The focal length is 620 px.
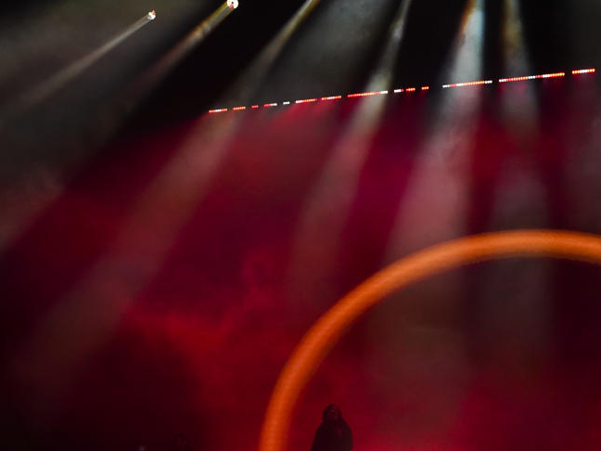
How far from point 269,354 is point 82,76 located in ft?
17.3

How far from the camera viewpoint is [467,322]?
10.2 meters

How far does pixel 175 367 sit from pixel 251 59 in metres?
5.19

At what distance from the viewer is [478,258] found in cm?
1023

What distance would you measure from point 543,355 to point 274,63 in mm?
6275

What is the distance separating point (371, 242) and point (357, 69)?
2.98 metres

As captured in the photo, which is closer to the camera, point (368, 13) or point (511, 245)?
point (368, 13)

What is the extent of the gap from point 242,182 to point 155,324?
112 inches

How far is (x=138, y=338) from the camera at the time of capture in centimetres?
1044

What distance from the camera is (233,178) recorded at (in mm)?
11124

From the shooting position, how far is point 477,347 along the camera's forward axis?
32.9ft

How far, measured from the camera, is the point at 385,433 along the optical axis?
10087 millimetres

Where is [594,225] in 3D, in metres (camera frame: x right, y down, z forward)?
(4.71, 0.00, 9.63)

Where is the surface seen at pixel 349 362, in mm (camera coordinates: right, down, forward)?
(838, 2348, 10545)

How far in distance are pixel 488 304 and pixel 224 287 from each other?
180 inches

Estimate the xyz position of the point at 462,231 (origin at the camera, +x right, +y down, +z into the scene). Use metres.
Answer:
(2.72, 0.10, 10.28)

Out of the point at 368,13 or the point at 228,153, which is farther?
the point at 228,153

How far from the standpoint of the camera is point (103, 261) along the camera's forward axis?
10.3 m

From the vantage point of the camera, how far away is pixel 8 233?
9.13 meters

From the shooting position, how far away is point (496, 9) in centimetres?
805

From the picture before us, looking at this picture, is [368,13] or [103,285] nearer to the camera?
[368,13]
